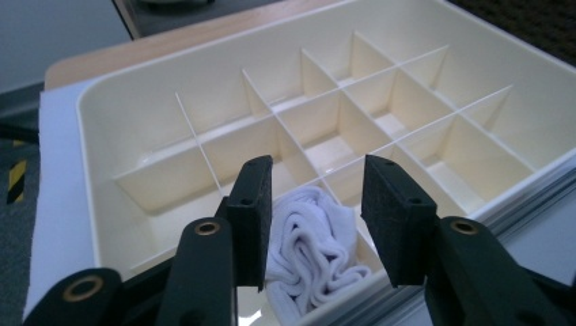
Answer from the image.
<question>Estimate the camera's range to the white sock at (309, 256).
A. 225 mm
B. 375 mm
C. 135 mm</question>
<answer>C.</answer>
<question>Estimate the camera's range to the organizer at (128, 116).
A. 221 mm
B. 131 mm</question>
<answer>A.</answer>
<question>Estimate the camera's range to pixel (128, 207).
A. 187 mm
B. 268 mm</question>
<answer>A.</answer>
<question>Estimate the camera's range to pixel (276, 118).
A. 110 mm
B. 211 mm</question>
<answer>B.</answer>
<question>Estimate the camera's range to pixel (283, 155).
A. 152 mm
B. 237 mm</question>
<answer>B.</answer>
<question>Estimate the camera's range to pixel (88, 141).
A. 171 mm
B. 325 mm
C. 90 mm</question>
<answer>A.</answer>
